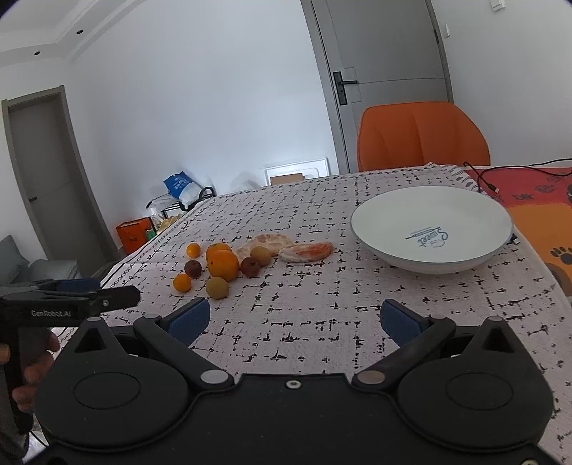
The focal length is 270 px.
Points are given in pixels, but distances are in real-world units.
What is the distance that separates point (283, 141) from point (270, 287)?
1695mm

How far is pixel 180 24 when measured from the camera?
1.455 metres

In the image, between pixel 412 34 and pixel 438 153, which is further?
pixel 412 34

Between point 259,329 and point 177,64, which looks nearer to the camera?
point 259,329

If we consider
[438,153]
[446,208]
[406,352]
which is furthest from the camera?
[438,153]

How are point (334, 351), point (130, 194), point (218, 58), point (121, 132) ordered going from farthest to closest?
point (130, 194)
point (121, 132)
point (218, 58)
point (334, 351)

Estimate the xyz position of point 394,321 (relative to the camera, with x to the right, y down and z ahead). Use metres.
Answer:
(0.044, 0.037, 0.108)

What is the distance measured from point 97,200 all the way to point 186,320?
10.354 feet

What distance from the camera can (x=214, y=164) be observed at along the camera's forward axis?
2.010m

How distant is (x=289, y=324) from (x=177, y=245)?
12.71 inches

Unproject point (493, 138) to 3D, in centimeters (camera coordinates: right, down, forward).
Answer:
(102.3, -50.1, 101.7)

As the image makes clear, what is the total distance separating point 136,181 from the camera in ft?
7.183

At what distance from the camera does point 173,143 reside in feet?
6.463

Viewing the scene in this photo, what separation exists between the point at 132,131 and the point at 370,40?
6.820 ft

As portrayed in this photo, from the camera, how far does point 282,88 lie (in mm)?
1644

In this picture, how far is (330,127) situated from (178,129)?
1.216m

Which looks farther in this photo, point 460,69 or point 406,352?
point 460,69

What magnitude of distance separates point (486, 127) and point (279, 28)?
4.777 feet

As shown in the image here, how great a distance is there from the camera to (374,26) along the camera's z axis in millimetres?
1297

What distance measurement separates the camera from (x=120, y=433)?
0.103 feet

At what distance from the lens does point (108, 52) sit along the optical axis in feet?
5.201

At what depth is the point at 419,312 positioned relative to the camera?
0.711 feet

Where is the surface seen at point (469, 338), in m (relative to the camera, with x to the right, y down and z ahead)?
(0.060, 0.035, 0.072)
